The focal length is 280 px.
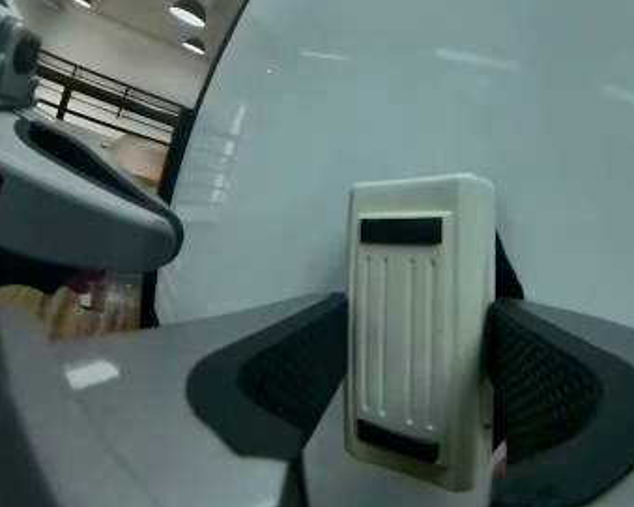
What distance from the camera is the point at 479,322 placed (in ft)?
0.263

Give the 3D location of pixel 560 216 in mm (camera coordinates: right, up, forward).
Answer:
(94, 8, 85)

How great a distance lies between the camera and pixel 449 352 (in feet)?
0.277

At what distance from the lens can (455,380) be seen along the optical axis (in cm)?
8.4

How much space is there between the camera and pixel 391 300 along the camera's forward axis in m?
0.098

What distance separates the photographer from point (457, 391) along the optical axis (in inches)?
3.32

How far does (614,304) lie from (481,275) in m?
0.061

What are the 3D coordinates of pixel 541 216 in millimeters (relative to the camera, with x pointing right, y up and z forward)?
(89, 10, 91)

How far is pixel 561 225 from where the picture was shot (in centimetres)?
8.5

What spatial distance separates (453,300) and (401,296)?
0.019 meters

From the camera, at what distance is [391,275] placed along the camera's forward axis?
0.097 metres

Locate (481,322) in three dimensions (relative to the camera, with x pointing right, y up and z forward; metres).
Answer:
(0.048, -0.024, 0.081)

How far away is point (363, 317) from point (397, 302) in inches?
0.64

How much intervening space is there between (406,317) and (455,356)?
0.066ft

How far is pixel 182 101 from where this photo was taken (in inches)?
238.84

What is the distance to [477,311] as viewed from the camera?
0.261 feet

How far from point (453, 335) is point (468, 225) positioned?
0.035 m
